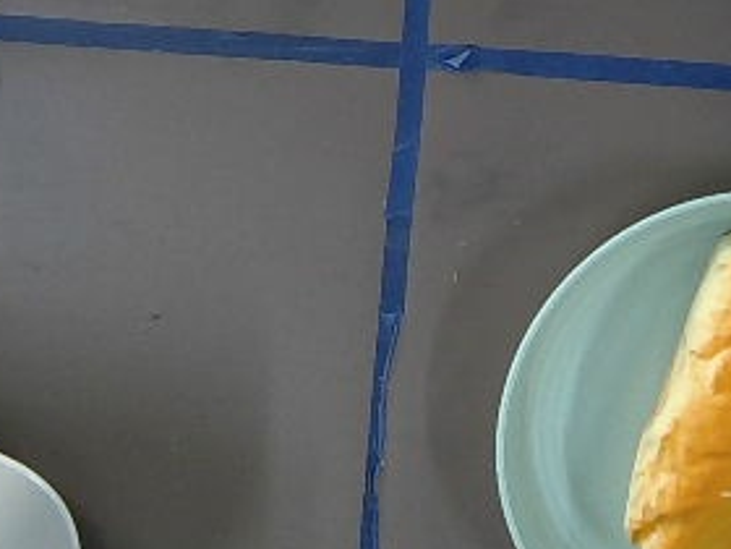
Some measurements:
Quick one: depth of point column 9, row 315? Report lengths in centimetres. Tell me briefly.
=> Looks like 48.6 cm.
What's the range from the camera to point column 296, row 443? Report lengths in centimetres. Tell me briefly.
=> 49.6 cm, roughly.
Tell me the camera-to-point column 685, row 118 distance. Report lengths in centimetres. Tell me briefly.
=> About 46.6 cm.
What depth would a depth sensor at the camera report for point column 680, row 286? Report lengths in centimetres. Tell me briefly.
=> Point column 680, row 286 sits about 47.1 cm away.
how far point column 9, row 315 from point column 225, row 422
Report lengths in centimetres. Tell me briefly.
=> About 9.6 cm, straight-line.
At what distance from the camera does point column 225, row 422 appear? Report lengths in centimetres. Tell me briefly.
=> Depth: 49.5 cm.
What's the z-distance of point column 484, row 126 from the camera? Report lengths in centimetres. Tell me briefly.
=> Approximately 46.8 cm.
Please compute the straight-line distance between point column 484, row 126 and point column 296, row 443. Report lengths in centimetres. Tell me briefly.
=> Roughly 14.8 cm in a straight line.
